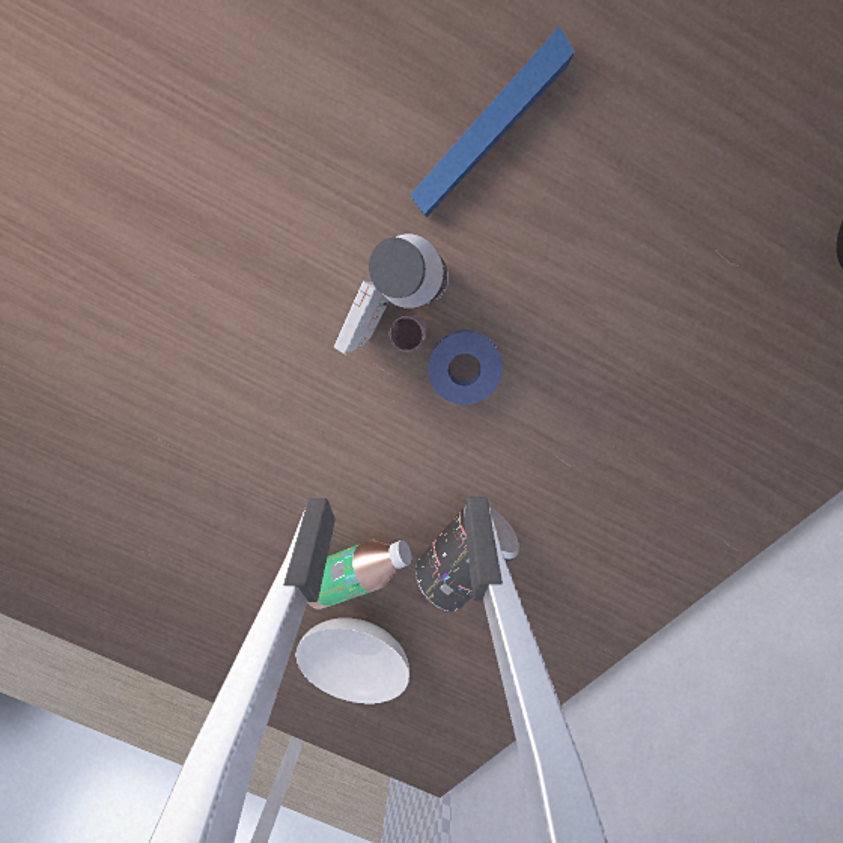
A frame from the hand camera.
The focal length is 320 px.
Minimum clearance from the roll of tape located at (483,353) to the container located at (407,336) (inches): 0.5 inches
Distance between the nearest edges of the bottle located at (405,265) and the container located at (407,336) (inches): 0.5 inches
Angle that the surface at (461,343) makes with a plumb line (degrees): 90°
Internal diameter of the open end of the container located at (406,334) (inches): 1.1 inches
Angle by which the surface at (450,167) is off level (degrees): 0°
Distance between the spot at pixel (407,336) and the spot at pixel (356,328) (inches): 3.1 inches
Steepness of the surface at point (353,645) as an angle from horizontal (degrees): 1°
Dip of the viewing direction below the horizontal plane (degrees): 67°
